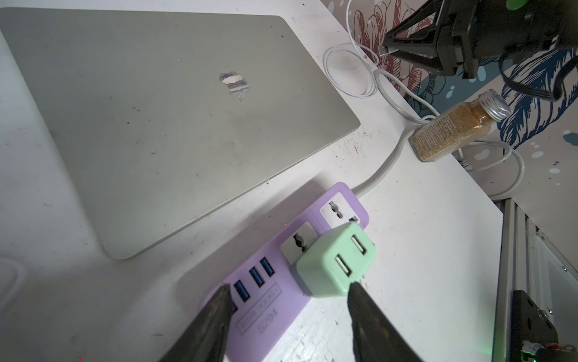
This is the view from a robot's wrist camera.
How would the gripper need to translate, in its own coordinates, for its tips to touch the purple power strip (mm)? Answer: Left: 15 mm, down: 43 mm, forward: 15 mm.
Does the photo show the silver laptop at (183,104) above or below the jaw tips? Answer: Above.
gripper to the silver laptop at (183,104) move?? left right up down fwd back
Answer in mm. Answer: Left: 96 mm, up: 60 mm, forward: 132 mm.
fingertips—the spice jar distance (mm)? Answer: About 337 mm.
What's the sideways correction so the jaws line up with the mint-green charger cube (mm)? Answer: Right: 26 mm.
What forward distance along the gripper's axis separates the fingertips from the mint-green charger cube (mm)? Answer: About 20 mm.
